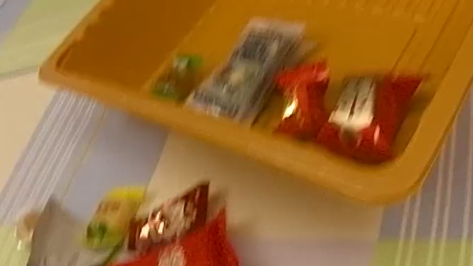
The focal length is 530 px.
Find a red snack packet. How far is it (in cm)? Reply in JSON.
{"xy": [368, 115], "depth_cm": 24.4}
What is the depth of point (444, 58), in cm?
28.3
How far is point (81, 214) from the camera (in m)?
0.33
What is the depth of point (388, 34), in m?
0.31
